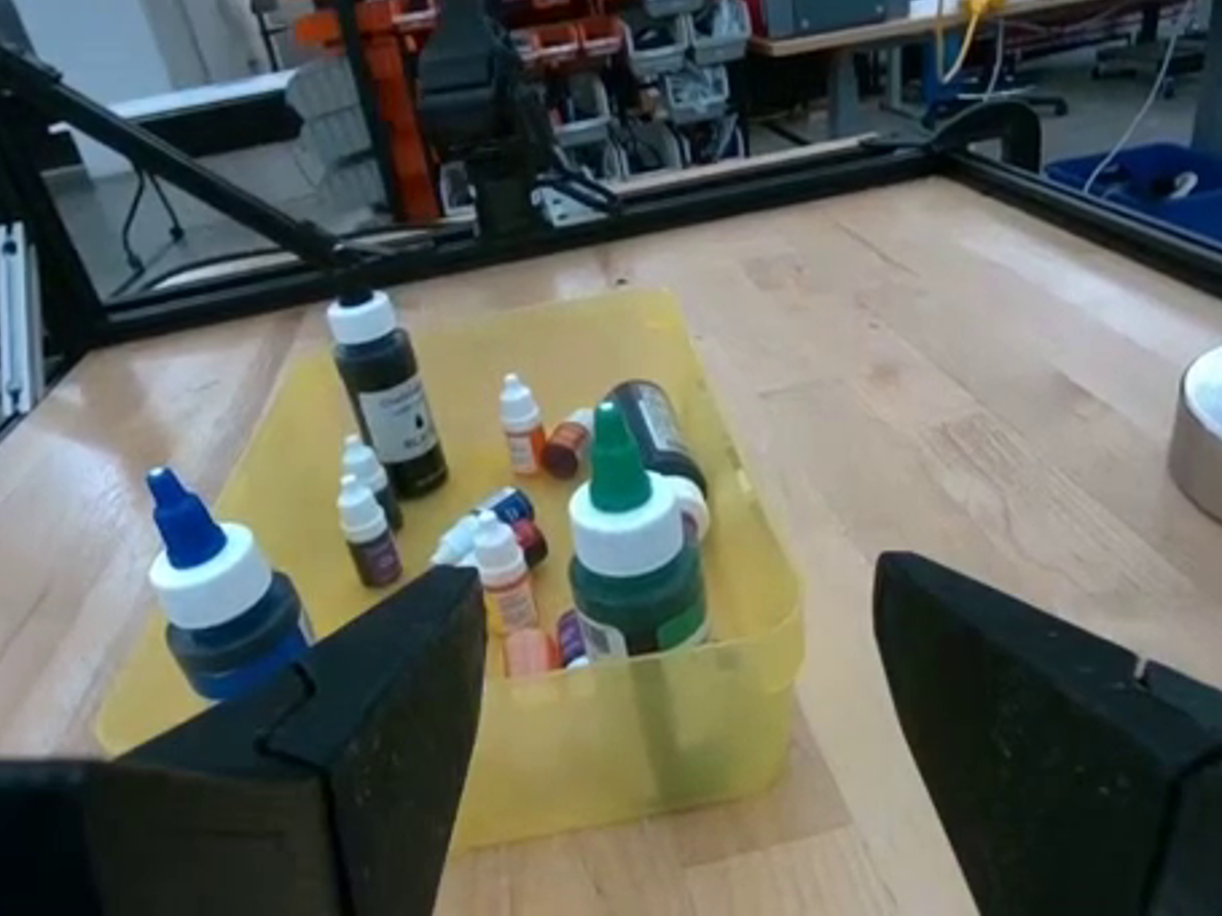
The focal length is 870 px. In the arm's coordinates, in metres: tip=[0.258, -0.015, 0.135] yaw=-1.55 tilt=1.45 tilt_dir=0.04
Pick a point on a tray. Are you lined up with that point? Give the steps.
Tray: pixel (737, 654)
Going straight down, the gripper lands: below the image
Gap right in the image: about 0.008 m
Gap up in the image: about 0.067 m
Image right, in the arm's axes = (cos(yaw), sin(yaw)) = (cos(-1.55), sin(-1.55)) = (0.021, -1.000)
Image up, in the arm's axes = (-sin(yaw), cos(yaw)) = (1.000, 0.021)
Move = gap right * image right + gap up * image up = 0.008 * (0.021, -1.000) + 0.067 * (1.000, 0.021) = (0.067, -0.007) m
New position = tip + move = (0.258, -0.015) + (0.067, -0.007) = (0.325, -0.022) m
Length of the move = sqrt(0.067^2 + (-0.007)^2) = 0.067 m
Lined up (within 0.02 m)? 0.067 >= 0.02, so no
